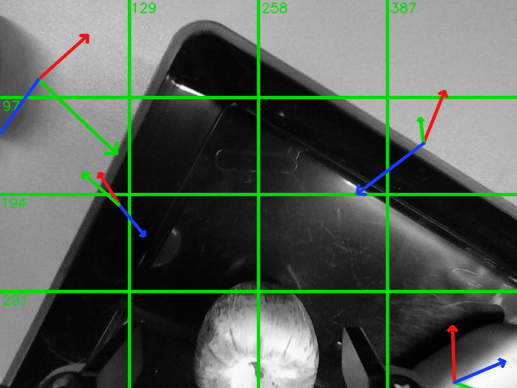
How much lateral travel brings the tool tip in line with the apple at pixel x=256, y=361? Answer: 0.7 cm right
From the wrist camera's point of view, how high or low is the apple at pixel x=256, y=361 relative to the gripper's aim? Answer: 0.6 cm down
